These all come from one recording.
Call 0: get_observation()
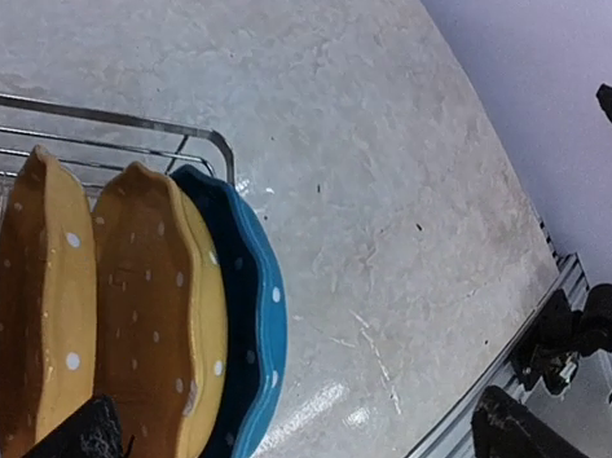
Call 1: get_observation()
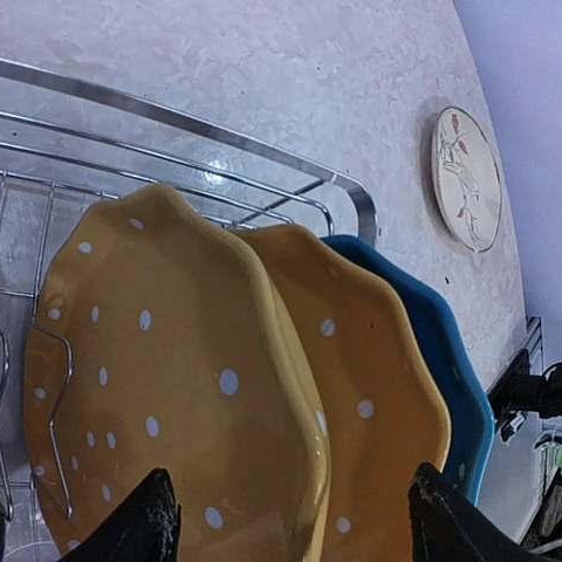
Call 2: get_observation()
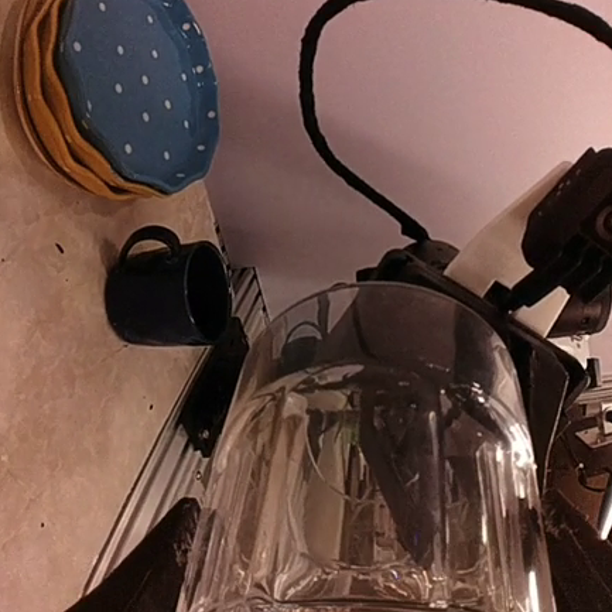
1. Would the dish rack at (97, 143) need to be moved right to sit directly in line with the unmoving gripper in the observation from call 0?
Yes.
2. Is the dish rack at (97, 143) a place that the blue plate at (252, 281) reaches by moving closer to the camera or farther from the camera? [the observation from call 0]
farther
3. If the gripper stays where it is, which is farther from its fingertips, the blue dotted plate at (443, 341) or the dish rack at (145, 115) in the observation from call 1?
dish rack
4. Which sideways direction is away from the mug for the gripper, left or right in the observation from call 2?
right
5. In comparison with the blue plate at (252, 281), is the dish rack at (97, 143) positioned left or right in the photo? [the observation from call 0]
left
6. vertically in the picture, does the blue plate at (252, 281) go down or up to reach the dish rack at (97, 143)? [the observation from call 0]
up
